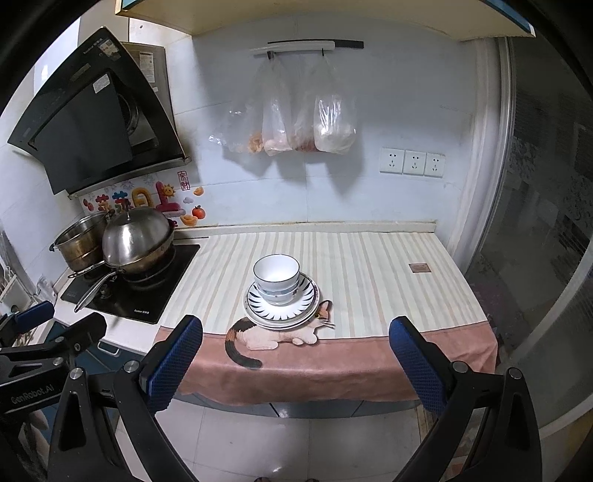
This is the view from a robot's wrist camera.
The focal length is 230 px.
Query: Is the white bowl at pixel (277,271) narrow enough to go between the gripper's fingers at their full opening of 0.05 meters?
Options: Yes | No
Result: No
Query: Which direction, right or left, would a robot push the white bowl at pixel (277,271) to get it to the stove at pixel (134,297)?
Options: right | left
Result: left
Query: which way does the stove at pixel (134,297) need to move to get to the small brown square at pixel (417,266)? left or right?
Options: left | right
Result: right
